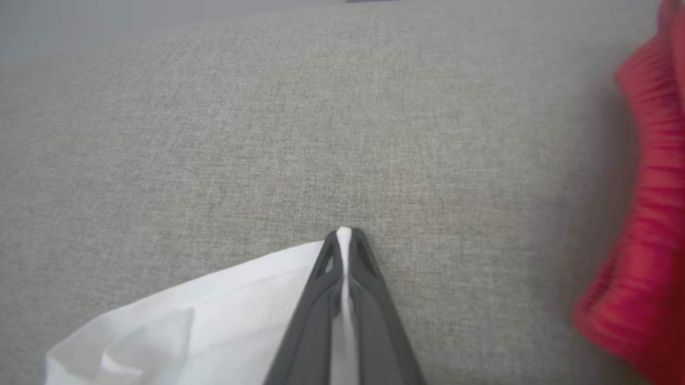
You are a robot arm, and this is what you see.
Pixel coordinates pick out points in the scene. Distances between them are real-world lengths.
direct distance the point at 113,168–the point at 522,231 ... 17 centimetres.
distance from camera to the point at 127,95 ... 13 centimetres.
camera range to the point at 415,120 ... 10 centimetres.
